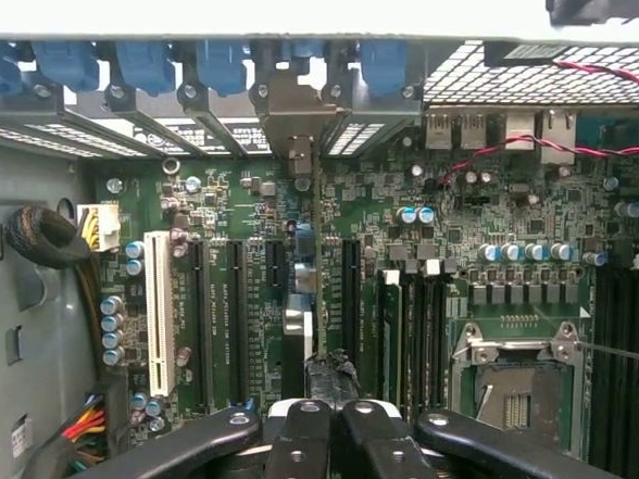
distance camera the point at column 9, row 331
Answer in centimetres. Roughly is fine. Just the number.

17

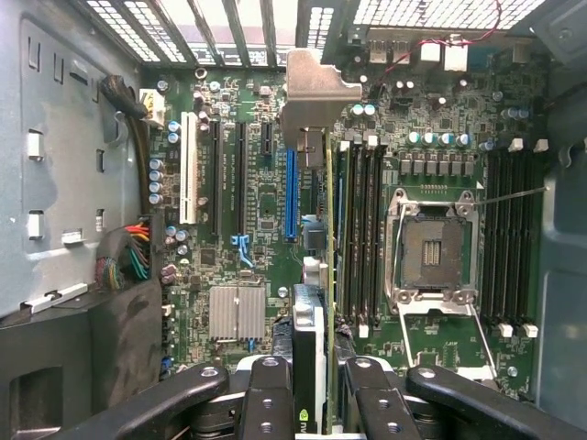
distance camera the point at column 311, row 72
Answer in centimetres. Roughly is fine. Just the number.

12

